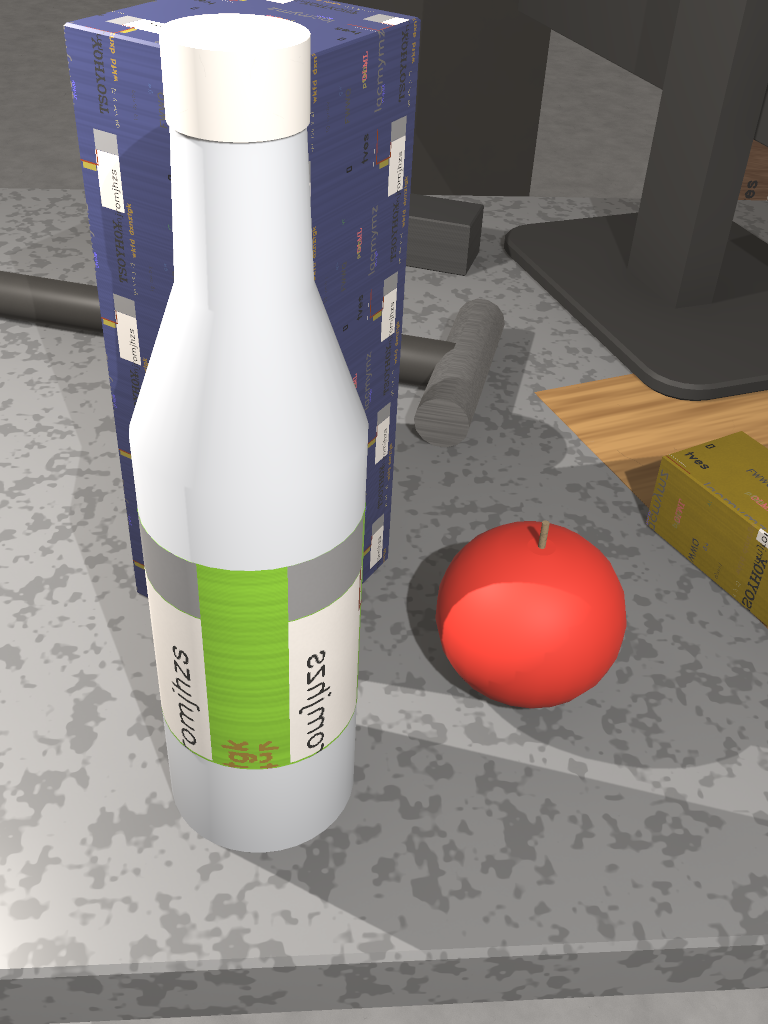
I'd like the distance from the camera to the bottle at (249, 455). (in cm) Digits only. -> 24.2
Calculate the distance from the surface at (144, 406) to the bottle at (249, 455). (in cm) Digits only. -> 3.1
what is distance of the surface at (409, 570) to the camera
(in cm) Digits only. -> 43.8
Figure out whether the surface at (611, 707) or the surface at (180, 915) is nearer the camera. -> surface at (180, 915)
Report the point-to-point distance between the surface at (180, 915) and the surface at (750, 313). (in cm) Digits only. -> 47.3
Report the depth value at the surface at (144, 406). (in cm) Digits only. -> 25.2
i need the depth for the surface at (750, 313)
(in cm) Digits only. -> 61.8
